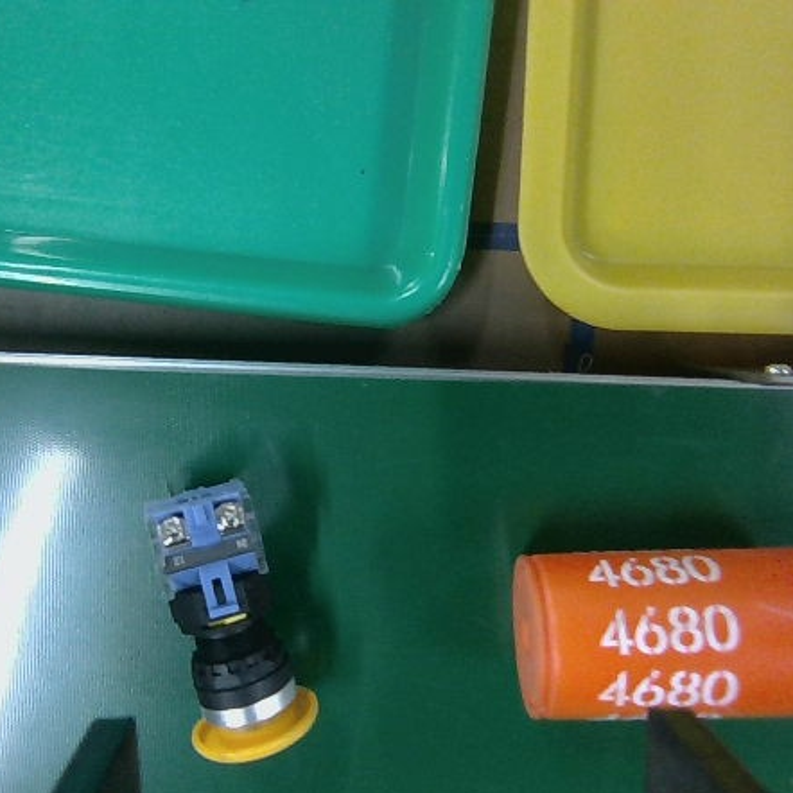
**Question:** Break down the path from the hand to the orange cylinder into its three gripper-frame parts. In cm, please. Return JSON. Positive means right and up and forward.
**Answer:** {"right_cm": 8.4, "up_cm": 0.4, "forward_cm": 4.8}

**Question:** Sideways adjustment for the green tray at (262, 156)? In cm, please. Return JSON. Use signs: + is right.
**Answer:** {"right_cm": -3.6}

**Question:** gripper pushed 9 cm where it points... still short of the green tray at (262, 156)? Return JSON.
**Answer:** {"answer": true}

